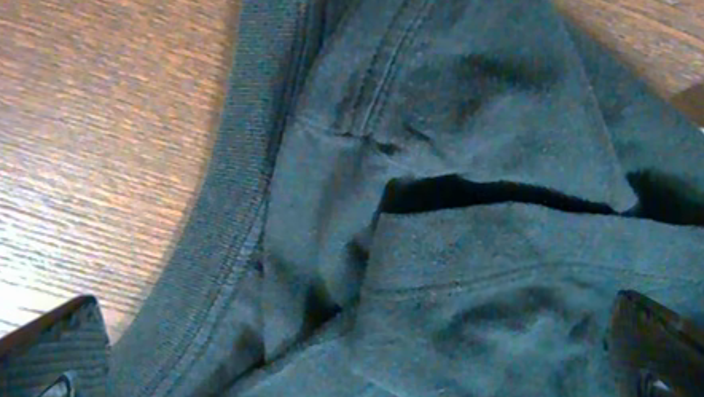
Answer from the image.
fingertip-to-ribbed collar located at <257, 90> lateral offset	Left: 3.1 cm.
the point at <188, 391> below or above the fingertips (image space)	Below.
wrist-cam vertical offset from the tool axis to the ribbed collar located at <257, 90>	Up: 1.7 cm.
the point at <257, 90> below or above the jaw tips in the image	Above.
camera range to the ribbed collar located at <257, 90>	15.3 cm.
